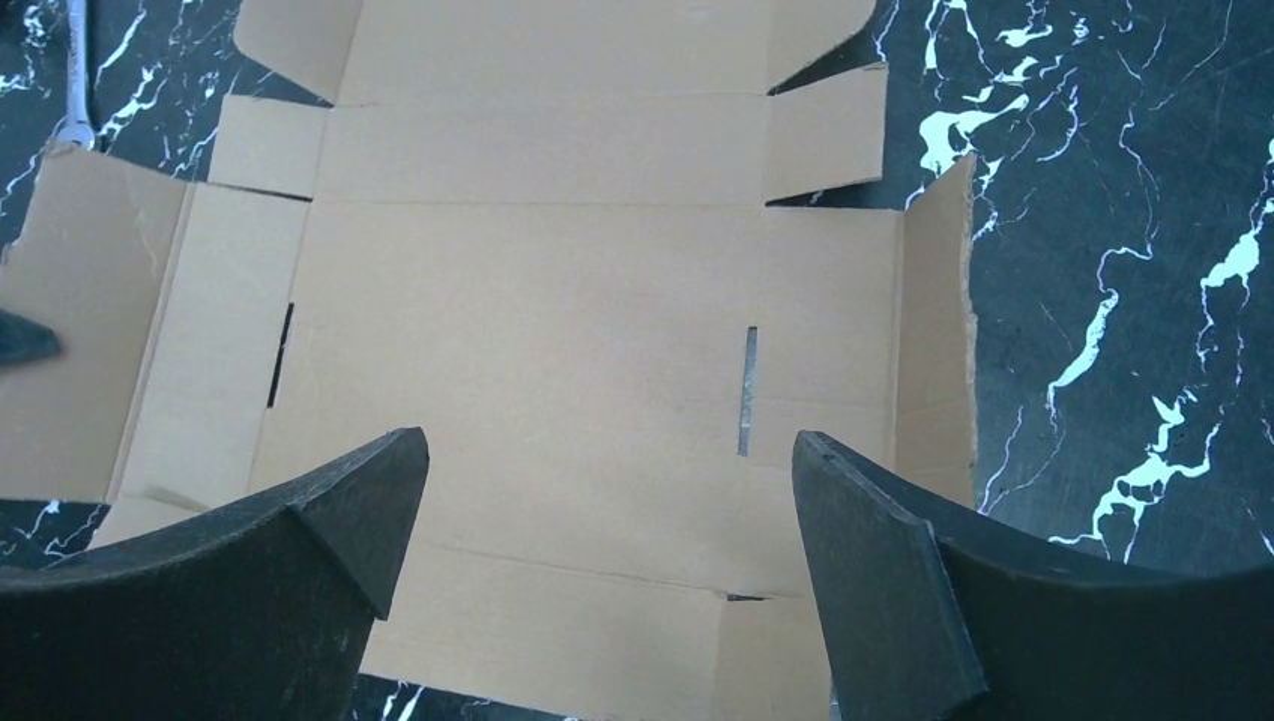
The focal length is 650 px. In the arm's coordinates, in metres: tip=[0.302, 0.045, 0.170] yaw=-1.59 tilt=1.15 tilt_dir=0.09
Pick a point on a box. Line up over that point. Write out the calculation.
Box: at (523, 271)
Where the gripper would land: (694, 492)
Error right in the image: about -0.085 m
Error up in the image: about 0.115 m
Image right, in the arm's axes = (cos(yaw), sin(yaw)) = (cos(-1.59), sin(-1.59)) = (-0.019, -1.000)
Image up, in the arm's axes = (-sin(yaw), cos(yaw)) = (1.000, -0.019)
Move = error right * image right + error up * image up = -0.085 * (-0.019, -1.000) + 0.115 * (1.000, -0.019) = (0.117, 0.083) m
Target = tip + move = (0.302, 0.045) + (0.117, 0.083) = (0.419, 0.128) m
Distance to move = sqrt(0.117^2 + 0.083^2) = 0.143 m
Lined up to begin with (within 0.02 m)? 0.143 >= 0.02, so no
